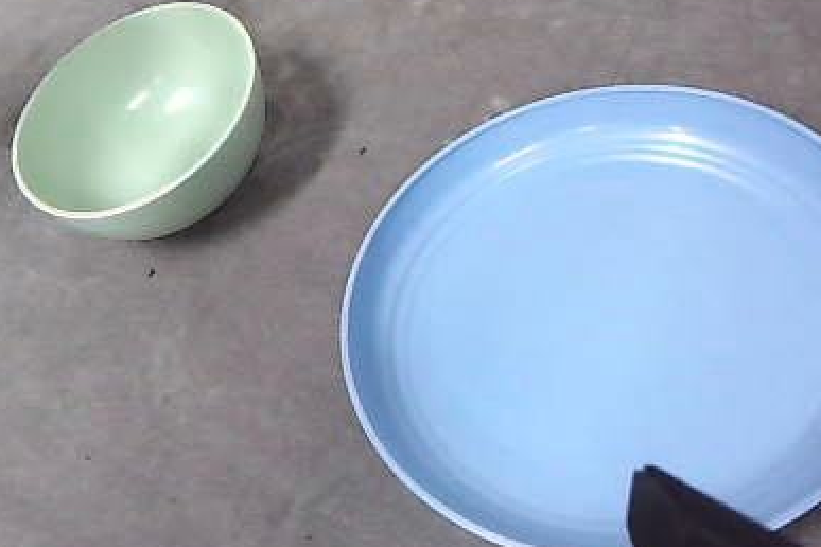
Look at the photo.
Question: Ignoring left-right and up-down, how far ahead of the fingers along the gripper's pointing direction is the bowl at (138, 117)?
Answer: 427 millimeters.

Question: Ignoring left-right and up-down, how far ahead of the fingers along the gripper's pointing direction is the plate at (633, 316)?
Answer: 233 millimeters.

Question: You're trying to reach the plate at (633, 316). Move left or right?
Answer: Right.

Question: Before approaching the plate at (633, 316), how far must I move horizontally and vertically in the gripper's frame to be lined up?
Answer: Right: 136 millimeters, down: 78 millimeters.

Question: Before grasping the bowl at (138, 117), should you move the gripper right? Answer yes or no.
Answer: No.

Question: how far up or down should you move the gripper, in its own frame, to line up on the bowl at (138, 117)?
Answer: Down: 42 millimeters.

